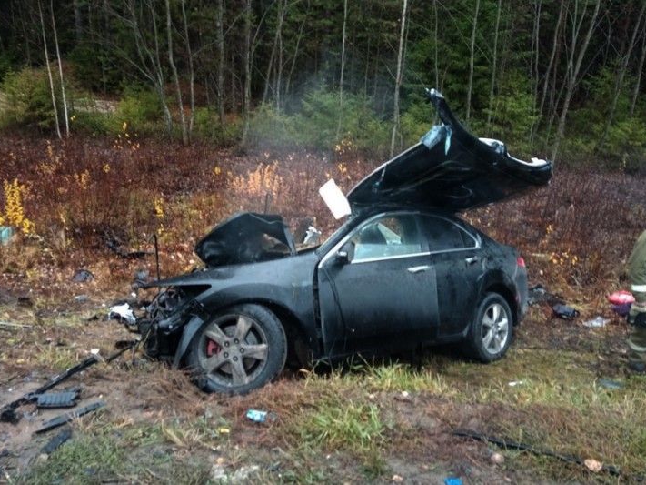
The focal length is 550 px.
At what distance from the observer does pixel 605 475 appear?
3.33 metres

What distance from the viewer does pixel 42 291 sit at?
741 centimetres

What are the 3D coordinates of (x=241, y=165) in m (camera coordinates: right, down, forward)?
(-2.27, -2.14, 15.32)

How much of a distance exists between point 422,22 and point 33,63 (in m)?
21.6

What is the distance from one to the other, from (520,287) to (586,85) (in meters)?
24.5

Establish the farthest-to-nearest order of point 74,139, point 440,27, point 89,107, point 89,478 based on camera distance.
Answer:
point 440,27
point 89,107
point 74,139
point 89,478

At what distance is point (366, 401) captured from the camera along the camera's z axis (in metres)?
4.14

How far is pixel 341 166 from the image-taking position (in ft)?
45.7

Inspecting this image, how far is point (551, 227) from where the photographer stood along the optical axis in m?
10.6

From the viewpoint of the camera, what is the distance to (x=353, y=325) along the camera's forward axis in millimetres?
5021

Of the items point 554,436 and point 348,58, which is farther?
point 348,58

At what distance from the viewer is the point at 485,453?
354 cm

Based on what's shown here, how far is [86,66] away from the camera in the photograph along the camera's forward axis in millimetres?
28805

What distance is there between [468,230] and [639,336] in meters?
2.18

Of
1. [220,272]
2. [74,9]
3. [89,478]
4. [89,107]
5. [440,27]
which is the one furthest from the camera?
[74,9]

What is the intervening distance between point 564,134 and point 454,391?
73.2 feet

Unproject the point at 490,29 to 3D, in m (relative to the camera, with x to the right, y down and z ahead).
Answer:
(7.22, -9.19, 24.08)

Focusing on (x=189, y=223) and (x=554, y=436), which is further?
(x=189, y=223)

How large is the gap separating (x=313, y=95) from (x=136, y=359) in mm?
18685

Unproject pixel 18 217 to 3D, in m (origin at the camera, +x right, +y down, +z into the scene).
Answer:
(-4.94, -0.41, 8.90)

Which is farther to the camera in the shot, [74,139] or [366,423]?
[74,139]

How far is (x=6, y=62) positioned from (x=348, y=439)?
1300 inches

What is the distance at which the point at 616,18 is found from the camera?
2528cm
